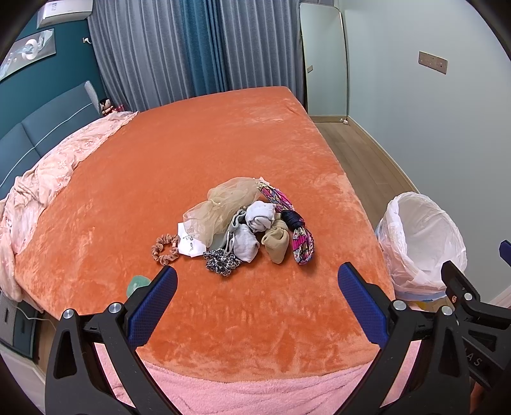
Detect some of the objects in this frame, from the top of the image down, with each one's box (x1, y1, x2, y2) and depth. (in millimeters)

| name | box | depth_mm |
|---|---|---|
| beige sheer fabric | [183, 177, 261, 247] | 360 |
| rolled gray sock | [245, 200, 275, 232] | 346 |
| rolled beige sock | [261, 219, 290, 264] | 327 |
| white paper tag | [178, 223, 206, 257] | 384 |
| rolled gray sock | [233, 224, 260, 263] | 333 |
| brown scrunchie | [151, 234, 180, 266] | 361 |
| green plastic object | [126, 275, 151, 298] | 296 |

